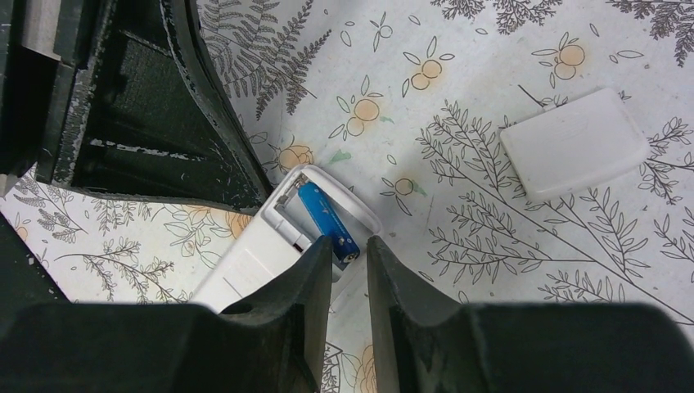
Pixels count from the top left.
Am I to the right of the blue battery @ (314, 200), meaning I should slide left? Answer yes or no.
Yes
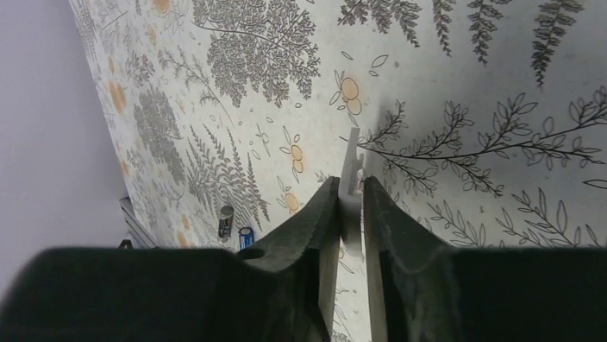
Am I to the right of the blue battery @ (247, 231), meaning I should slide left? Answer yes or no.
Yes
